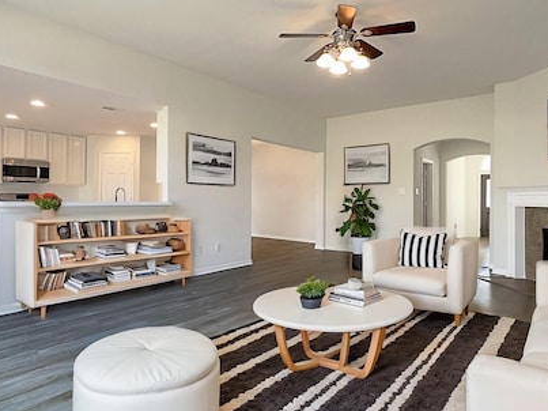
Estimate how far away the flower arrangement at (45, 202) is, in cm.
373.4
